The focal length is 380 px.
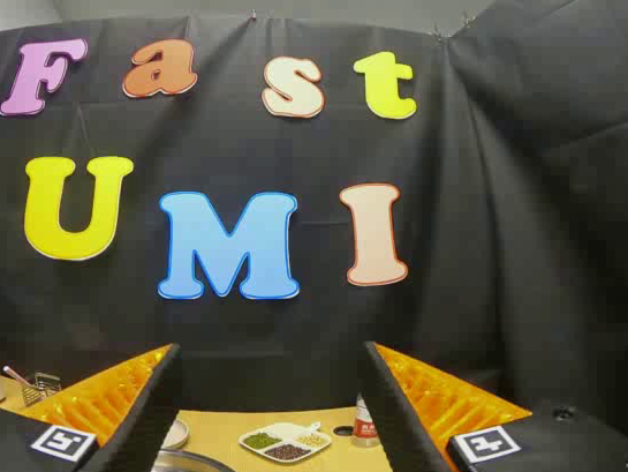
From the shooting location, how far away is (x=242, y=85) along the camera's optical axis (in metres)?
1.00

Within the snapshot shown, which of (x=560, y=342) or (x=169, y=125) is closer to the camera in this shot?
(x=560, y=342)

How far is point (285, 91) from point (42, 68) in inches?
33.89

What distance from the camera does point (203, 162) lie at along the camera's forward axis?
941mm

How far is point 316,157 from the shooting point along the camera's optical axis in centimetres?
100.0

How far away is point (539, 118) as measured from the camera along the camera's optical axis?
2.319ft

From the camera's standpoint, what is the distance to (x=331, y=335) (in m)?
0.94

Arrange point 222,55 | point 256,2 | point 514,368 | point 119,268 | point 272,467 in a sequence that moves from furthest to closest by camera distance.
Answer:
point 256,2, point 222,55, point 119,268, point 514,368, point 272,467

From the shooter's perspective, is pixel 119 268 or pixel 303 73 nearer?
pixel 119 268

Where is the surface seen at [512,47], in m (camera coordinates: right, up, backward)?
(0.572, 0.559, -0.795)

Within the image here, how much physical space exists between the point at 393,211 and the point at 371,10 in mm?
2186

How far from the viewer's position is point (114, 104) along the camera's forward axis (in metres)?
0.91

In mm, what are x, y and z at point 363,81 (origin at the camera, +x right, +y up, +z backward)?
(169, 551, -1080)

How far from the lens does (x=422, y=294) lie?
98.4 cm

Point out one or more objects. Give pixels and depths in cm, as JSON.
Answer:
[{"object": "white divided dish", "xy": [286, 441], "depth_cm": 67.1}]

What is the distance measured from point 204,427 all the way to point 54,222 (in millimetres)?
709

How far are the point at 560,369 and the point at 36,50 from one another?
1.86 metres

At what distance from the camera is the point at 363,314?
0.96 meters
